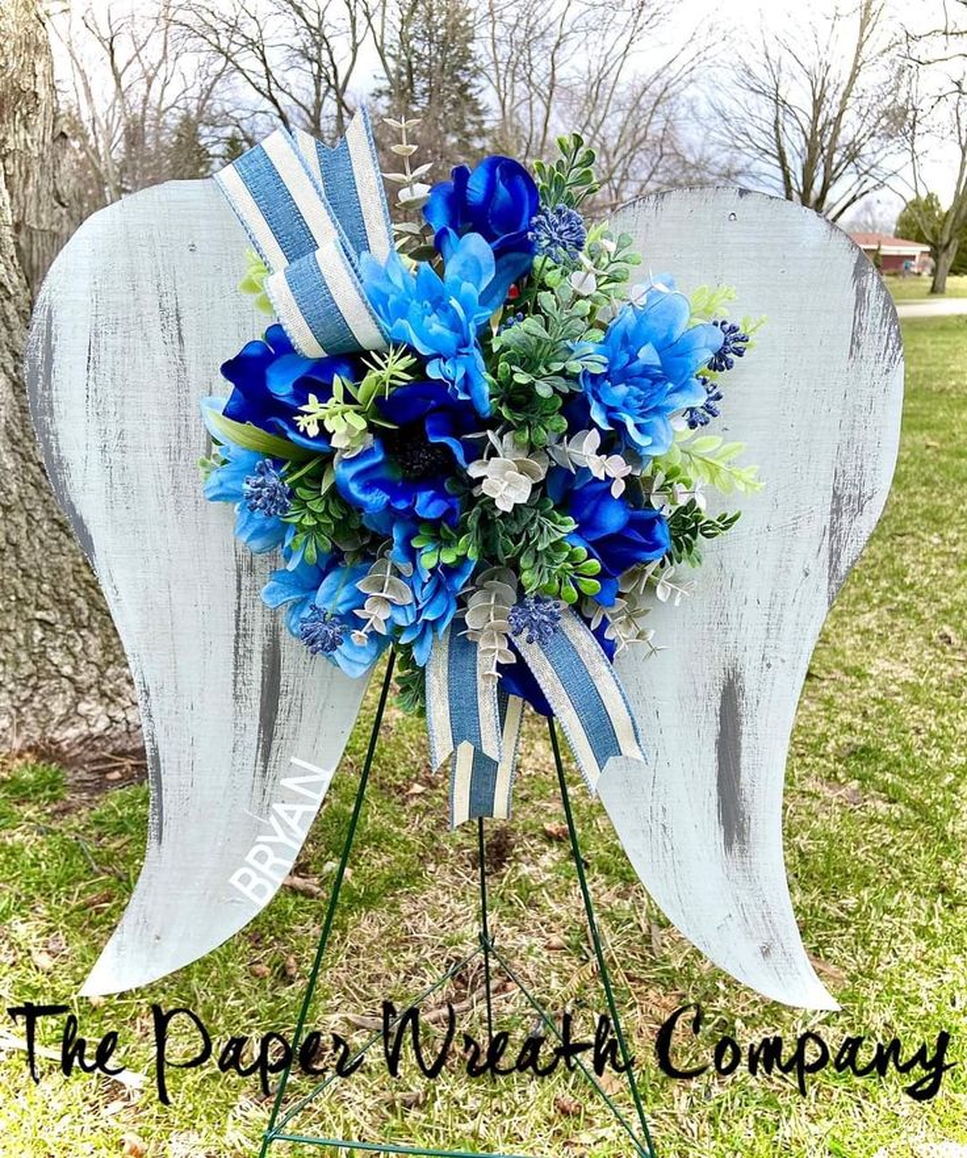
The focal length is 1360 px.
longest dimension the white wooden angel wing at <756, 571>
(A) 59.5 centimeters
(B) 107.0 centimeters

A

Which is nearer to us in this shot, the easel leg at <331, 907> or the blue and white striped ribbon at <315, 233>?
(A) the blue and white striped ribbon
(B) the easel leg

A

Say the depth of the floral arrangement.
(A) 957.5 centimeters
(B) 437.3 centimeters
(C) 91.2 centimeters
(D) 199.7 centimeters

C

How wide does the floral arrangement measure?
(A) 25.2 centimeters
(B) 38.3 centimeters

B

